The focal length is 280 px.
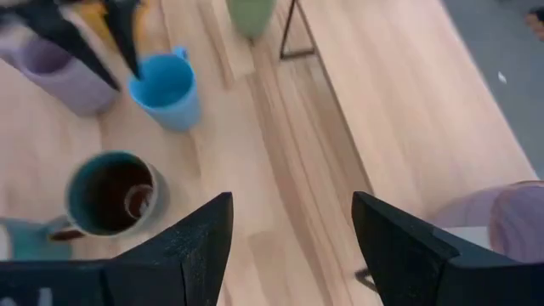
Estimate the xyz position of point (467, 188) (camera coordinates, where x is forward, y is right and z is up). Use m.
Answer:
(0.305, 0.219, -0.037)

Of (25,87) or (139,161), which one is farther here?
(25,87)

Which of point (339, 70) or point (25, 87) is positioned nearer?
point (339, 70)

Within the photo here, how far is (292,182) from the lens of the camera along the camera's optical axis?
44.1 centimetres

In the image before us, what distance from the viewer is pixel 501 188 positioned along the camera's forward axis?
0.678 feet

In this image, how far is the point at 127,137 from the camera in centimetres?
43.9

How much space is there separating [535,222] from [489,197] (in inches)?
2.26

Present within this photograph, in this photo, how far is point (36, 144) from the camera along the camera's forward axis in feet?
1.391

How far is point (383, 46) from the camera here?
13.85 inches

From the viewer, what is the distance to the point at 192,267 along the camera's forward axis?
2.54 inches

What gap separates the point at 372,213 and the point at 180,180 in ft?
1.249

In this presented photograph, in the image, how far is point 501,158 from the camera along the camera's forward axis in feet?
1.048

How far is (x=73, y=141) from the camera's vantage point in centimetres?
43.0

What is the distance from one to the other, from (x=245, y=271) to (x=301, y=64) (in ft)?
1.195

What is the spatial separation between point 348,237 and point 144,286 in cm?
41.7

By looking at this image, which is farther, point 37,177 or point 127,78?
point 127,78

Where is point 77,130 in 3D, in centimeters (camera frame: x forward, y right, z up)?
(43.6, -30.7, 3.9)

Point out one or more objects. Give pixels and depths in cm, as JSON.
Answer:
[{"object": "blue mug", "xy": [166, 89], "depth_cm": 42.4}, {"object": "dark mug", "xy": [110, 194], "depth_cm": 37.3}]
